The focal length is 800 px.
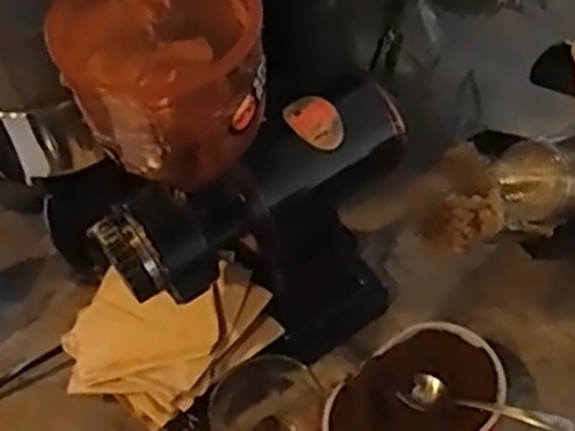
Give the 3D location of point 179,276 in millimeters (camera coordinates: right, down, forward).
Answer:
(-68, 38, 512)

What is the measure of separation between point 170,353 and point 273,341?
83mm

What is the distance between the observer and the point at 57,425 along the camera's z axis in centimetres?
65.6

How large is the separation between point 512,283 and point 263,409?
10.86 inches

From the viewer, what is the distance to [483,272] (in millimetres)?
779

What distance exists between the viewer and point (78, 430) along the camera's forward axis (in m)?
0.653

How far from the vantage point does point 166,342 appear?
619mm

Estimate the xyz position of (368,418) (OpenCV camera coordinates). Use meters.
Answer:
(0.060, 0.150, 0.589)

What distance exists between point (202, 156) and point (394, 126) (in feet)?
0.501

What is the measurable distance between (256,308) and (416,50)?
0.350 m

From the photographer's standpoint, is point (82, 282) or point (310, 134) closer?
point (310, 134)

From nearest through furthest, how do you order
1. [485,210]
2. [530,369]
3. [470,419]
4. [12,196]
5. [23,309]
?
[485,210]
[470,419]
[530,369]
[23,309]
[12,196]

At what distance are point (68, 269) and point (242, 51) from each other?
404 mm

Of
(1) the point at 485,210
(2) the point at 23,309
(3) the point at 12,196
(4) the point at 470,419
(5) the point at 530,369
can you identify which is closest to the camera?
(1) the point at 485,210

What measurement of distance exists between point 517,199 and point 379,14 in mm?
301

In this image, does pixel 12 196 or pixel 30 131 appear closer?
pixel 30 131

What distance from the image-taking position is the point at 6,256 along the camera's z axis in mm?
746

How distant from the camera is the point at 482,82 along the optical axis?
98.9cm

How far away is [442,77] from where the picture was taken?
992 mm

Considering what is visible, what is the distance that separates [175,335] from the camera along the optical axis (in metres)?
0.618

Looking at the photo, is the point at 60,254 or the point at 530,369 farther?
the point at 60,254

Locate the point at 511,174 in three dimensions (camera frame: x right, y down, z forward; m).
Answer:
(0.163, -0.030, 0.573)

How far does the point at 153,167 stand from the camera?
1.509ft
